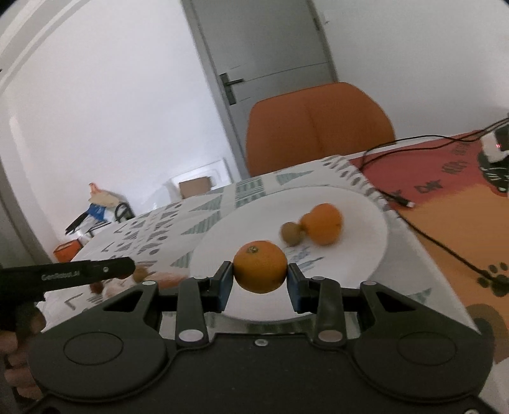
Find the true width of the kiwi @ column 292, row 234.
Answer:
2.6 centimeters.
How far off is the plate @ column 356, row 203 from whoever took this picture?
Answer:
24.6 centimeters.
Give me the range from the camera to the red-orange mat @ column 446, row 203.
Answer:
24.5 centimeters.
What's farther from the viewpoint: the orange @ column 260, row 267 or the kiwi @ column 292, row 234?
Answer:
The kiwi.
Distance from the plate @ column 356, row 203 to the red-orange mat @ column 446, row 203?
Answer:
14.1 centimeters.
